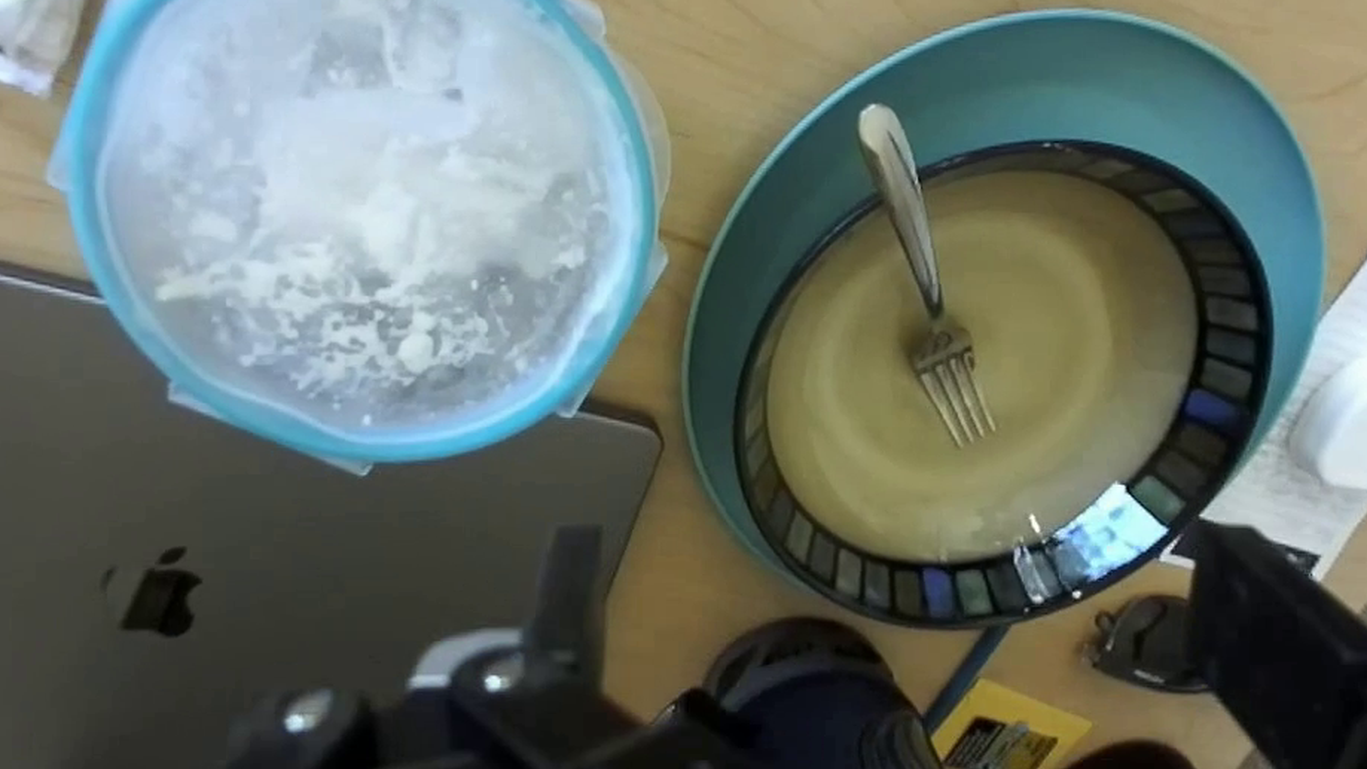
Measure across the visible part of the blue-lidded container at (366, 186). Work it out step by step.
Real size ≈ 15.9 cm
Opposite edges: (95, 283), (624, 77)
Apparent size = √((624 − 95)² + (283 − 77)²) = 568 px
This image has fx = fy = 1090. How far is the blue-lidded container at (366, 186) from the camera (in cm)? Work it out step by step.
Depth = focal length × real size ÷ apparent size = 1090 × 15.9 ÷ 568 = 30.5 cm
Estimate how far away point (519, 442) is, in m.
0.426
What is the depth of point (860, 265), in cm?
41.4
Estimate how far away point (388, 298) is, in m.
0.331
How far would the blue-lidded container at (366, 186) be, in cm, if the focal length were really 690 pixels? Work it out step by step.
Depth = focal length × real size ÷ apparent size = 690 × 15.9 ÷ 568 = 19.3 cm
